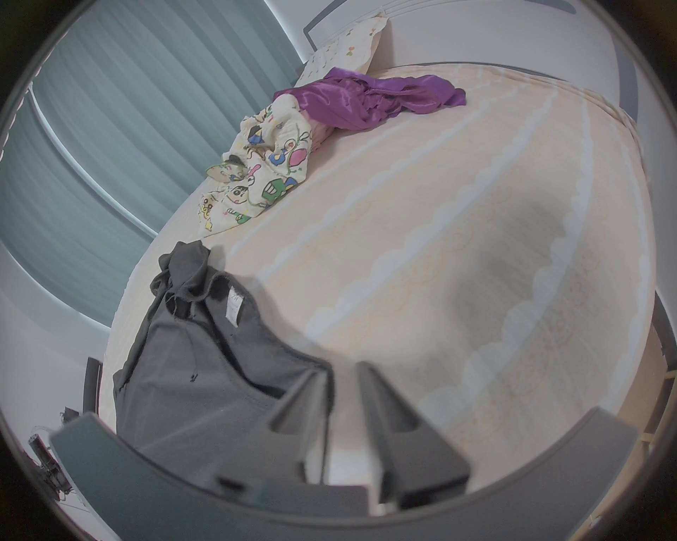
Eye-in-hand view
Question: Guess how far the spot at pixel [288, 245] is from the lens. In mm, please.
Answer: Depth: 165 millimeters.

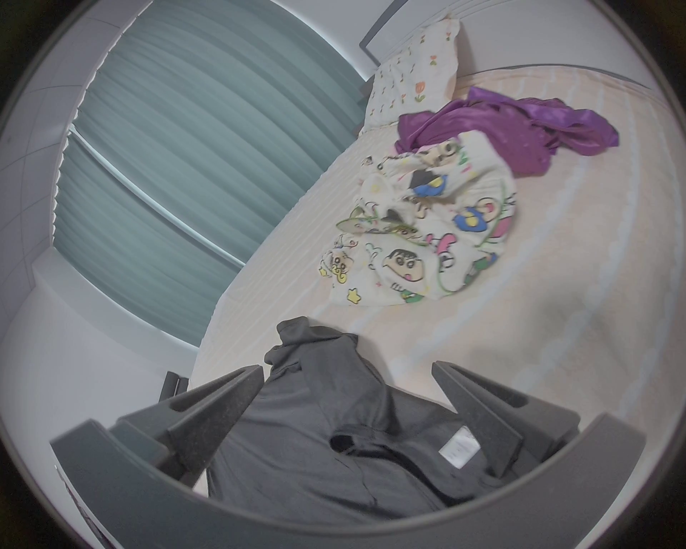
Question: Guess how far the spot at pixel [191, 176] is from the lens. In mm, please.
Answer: Depth: 1050 millimeters.

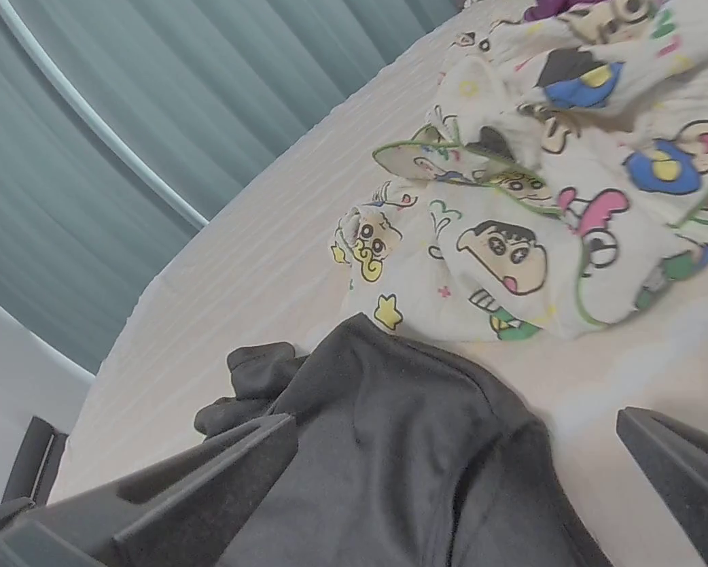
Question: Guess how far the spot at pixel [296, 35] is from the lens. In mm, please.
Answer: Depth: 1163 millimeters.

